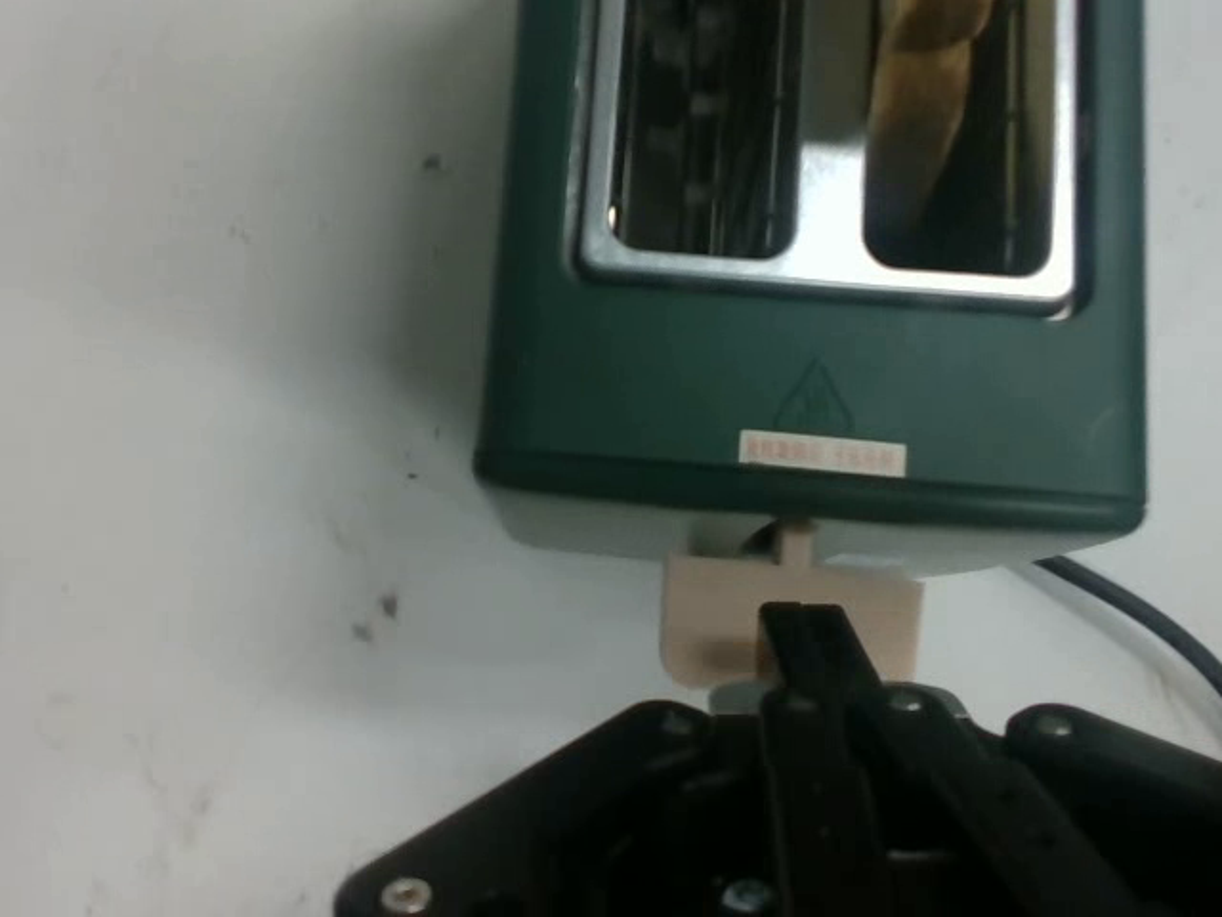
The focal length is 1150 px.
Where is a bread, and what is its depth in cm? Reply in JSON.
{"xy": [927, 94], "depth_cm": 22.8}
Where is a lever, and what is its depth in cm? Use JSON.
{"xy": [709, 618], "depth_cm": 23.3}
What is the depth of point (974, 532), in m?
0.228
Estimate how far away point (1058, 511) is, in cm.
22.2
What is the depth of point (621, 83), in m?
0.230
